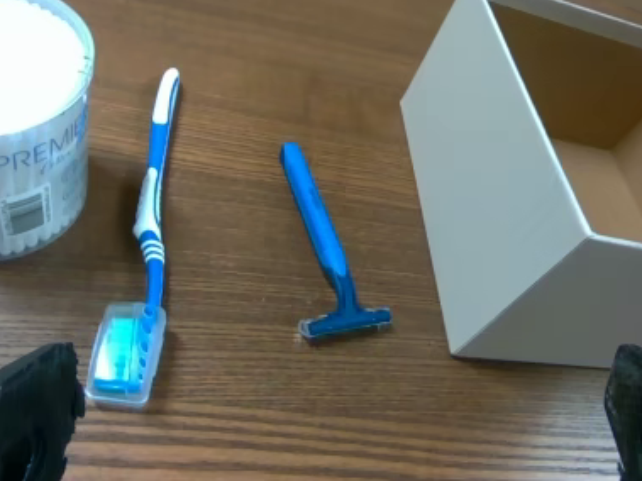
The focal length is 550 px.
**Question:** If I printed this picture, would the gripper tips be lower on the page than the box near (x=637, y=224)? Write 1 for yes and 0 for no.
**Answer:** 1

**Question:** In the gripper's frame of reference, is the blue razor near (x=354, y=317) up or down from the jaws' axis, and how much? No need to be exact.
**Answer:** down 10 cm

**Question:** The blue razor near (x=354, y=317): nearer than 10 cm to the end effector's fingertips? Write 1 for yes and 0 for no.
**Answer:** 0

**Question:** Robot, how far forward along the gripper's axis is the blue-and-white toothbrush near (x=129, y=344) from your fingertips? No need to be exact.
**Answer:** 9 cm

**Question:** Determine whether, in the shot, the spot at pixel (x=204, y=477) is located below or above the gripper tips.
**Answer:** below

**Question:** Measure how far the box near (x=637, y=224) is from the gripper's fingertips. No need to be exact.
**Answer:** 36 cm

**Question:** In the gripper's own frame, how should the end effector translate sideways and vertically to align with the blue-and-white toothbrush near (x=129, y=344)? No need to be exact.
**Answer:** left 8 cm and down 8 cm

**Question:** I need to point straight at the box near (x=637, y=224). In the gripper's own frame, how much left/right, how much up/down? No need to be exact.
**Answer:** right 21 cm and down 13 cm

